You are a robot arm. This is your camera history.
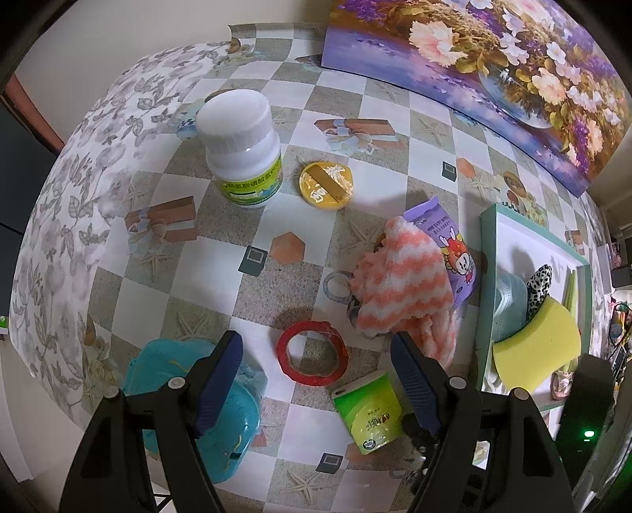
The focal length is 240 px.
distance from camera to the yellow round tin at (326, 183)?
Looks like 20.8 centimetres.
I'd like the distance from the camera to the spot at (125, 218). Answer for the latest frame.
Roughly 20.8 centimetres from the viewpoint.
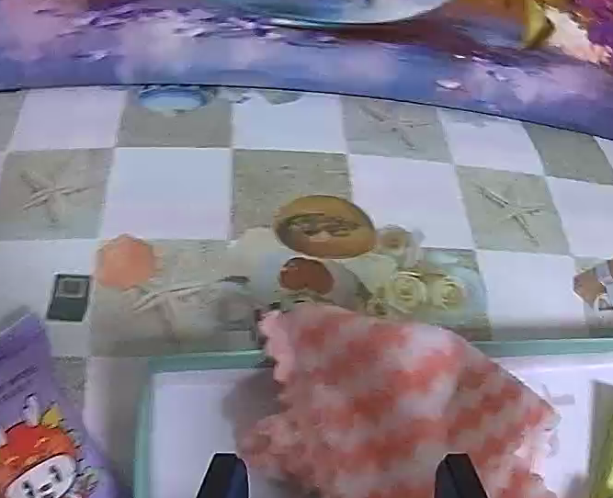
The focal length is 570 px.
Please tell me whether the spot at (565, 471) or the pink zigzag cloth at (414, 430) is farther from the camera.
Looks like the spot at (565, 471).
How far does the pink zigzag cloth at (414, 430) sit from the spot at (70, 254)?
It's about 18.8 centimetres.
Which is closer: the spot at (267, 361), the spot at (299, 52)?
the spot at (267, 361)
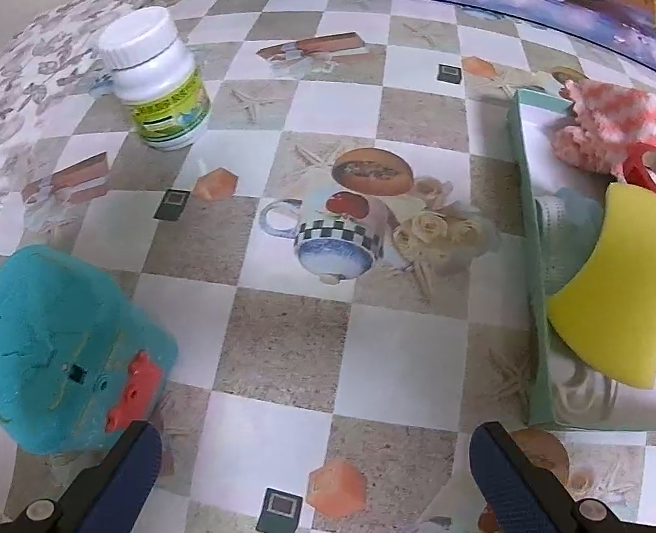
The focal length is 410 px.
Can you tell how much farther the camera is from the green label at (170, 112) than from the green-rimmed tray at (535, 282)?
By about 4.4 centimetres.
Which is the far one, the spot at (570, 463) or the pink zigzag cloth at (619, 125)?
The pink zigzag cloth at (619, 125) is deeper.
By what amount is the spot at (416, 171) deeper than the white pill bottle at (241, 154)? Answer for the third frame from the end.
Approximately 9.7 centimetres.
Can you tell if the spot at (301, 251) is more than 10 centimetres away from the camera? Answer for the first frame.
Yes.
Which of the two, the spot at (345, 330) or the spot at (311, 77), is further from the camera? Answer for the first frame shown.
The spot at (311, 77) lies farther out.
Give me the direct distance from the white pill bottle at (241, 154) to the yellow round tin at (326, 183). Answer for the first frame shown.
They're about 8.9 centimetres apart.
